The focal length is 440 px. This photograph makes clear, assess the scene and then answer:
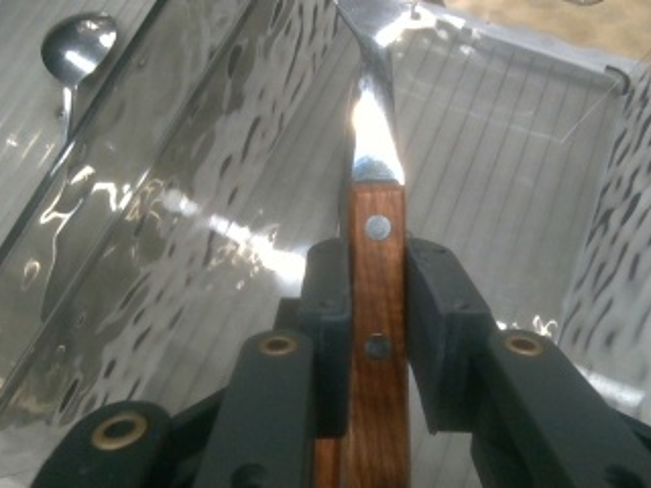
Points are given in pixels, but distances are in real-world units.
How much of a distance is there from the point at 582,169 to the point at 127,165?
7.85 inches

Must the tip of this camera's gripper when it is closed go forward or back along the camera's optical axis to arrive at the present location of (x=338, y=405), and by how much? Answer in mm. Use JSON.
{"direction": "back", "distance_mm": 41}

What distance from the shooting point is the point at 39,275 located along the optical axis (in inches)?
5.38

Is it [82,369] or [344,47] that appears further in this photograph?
[344,47]

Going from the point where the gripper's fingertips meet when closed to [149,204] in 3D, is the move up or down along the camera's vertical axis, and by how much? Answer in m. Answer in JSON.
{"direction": "up", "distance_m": 0.018}

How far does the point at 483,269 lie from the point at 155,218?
136 millimetres

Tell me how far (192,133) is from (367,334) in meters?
0.092

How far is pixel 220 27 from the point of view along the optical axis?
0.144 meters

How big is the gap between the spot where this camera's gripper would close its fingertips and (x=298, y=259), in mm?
90

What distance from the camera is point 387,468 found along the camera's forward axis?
0.084 meters

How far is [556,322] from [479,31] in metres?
0.155

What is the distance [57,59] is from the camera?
0.233m

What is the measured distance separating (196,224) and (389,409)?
0.368 ft

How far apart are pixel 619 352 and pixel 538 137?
11.8cm

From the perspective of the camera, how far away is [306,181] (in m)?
0.209

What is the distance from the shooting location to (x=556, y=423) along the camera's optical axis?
0.161 feet

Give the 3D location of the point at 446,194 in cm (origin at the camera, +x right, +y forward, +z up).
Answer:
(5.7, 20.6, 2.3)

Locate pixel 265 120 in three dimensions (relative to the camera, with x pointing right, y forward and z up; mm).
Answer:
(-25, 190, 53)

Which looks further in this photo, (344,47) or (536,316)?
(344,47)

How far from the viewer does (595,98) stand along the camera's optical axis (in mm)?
218

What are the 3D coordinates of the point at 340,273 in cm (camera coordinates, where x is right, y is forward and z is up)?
(0.3, 8.0, -0.5)

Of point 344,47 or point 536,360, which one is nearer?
point 536,360

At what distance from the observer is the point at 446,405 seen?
6.8 cm

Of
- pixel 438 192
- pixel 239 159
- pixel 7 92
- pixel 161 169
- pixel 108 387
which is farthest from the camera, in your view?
pixel 7 92

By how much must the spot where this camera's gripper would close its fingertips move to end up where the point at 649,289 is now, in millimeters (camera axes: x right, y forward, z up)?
(86, 18, -7)

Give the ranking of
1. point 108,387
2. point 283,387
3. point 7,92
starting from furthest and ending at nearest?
point 7,92 → point 108,387 → point 283,387

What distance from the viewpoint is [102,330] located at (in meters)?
0.137
